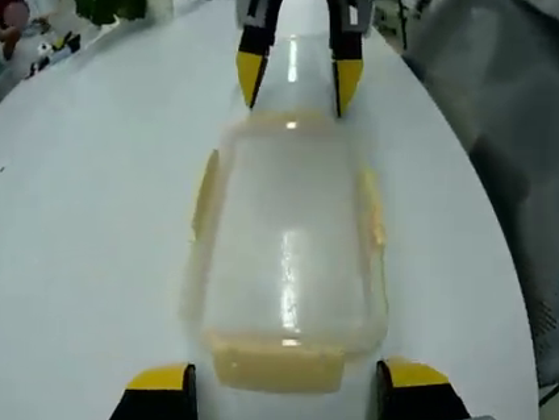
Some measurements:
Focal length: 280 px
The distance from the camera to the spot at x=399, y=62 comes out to 0.33 m.
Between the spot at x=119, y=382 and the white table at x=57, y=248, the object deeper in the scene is the white table at x=57, y=248.
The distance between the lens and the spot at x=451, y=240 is 0.17 m.
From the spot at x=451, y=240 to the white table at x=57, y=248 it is 0.31 m.
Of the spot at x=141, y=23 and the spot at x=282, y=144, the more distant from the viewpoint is the spot at x=141, y=23.
